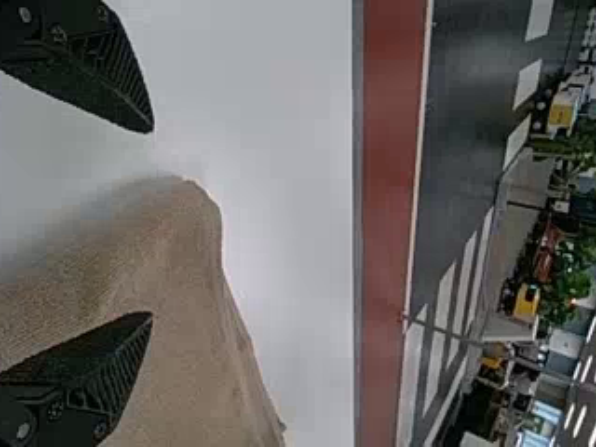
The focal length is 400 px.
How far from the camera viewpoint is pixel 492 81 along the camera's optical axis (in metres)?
4.482

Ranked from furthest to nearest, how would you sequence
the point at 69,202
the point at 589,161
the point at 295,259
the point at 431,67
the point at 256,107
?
the point at 589,161
the point at 431,67
the point at 295,259
the point at 256,107
the point at 69,202

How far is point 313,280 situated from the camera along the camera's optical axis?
520 millimetres

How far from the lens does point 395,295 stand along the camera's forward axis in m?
3.355

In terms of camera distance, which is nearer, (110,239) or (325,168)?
(110,239)

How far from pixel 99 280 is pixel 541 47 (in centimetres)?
802.5

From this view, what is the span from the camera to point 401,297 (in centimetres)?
348.9

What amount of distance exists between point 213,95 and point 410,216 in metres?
3.037

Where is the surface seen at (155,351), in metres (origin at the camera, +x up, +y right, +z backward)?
(-0.098, -0.109, -0.312)

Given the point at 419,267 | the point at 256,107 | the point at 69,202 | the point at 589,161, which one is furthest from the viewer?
the point at 589,161

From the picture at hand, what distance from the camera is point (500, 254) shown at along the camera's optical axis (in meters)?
7.410

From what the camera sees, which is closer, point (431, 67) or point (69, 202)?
point (69, 202)

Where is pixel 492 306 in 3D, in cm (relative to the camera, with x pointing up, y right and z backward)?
(-167.6, 393.0, -802.1)

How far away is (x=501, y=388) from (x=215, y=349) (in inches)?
356.65

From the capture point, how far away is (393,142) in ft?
8.562

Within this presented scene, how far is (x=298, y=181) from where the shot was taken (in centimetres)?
44.4

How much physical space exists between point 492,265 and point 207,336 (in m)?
7.593

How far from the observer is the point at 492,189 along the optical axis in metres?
5.822

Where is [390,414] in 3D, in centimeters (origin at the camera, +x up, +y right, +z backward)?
(-194.3, 93.9, -406.7)

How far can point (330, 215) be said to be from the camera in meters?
0.515

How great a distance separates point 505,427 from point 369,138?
27.620ft

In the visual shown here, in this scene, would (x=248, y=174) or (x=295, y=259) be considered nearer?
(x=248, y=174)

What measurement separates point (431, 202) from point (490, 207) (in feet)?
9.748
